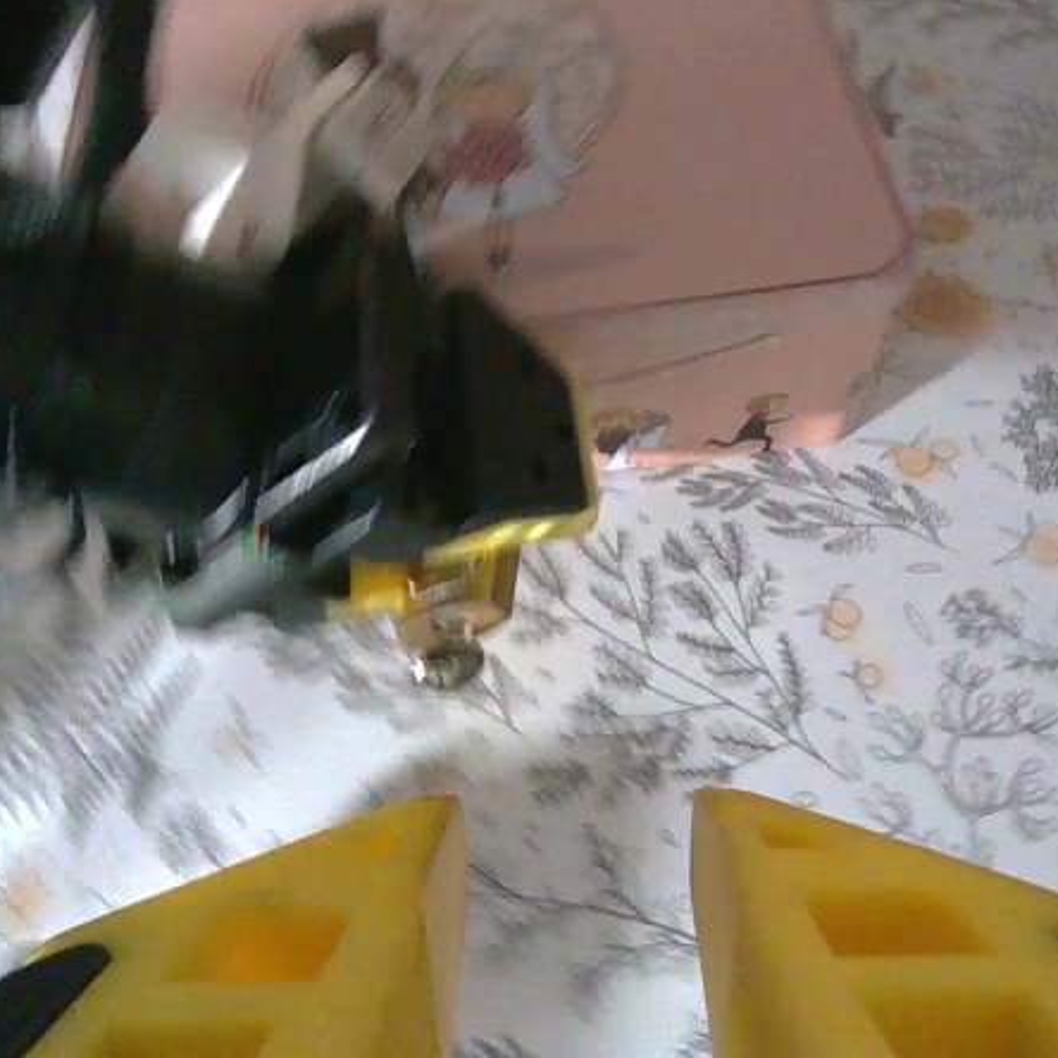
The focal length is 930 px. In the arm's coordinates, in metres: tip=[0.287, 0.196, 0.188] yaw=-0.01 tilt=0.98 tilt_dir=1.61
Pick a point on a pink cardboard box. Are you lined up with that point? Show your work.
Pink cardboard box: at (663, 189)
Spot straight below the gripper: (625, 962)
Gap right in the image ≈ 0.022 m
Gap up in the image ≈ 0.185 m
Image right, in the arm's axes = (cos(yaw), sin(yaw)) = (cos(-0.01), sin(-0.01)) = (1.000, -0.010)
Image up, in the arm's axes = (-sin(yaw), cos(yaw)) = (0.010, 1.000)
Move = gap right * image right + gap up * image up = 0.022 * (1.000, -0.010) + 0.185 * (0.010, 1.000) = (0.024, 0.185) m
New position = tip + move = (0.287, 0.196) + (0.024, 0.185) = (0.311, 0.381) m
Length of the move = sqrt(0.024^2 + 0.185^2) = 0.187 m
Lined up (within 0.02 m)? 0.187 >= 0.02, so no
